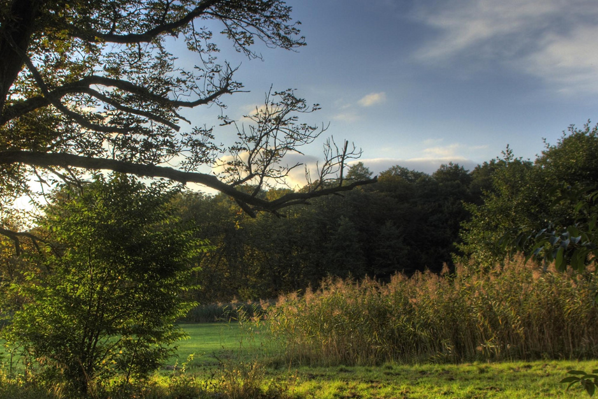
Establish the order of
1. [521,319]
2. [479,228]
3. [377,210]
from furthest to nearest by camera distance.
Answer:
[377,210] → [479,228] → [521,319]

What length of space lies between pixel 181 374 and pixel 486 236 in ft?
66.3

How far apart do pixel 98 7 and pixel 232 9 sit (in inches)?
98.8

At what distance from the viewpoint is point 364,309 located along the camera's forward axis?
13.4 metres

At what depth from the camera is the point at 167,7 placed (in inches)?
362

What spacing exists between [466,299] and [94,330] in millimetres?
9003

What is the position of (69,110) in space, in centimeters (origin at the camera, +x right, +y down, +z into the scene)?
(-399, -154, 891)

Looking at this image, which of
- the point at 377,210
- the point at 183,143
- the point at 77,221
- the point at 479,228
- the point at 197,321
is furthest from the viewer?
the point at 377,210

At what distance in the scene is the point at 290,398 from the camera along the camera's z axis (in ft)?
24.4

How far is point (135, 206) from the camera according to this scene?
7758mm

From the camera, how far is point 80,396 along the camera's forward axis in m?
6.88

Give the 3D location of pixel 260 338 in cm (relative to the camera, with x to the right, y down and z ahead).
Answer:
(-122, 434, 1611)

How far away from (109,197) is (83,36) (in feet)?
8.18

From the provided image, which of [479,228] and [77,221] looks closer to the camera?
[77,221]

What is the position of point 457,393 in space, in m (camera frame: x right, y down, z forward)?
(2.46, 3.05, 8.38)

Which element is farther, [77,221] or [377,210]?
[377,210]

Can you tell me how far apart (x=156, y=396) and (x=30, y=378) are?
1.85 metres

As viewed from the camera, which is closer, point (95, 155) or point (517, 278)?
point (95, 155)

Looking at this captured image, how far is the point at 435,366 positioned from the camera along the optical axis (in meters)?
11.5

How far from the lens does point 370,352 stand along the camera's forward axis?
1301cm

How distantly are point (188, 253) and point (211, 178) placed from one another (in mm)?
1310

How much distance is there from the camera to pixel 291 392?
8.16 meters

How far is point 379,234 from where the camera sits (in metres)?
55.8
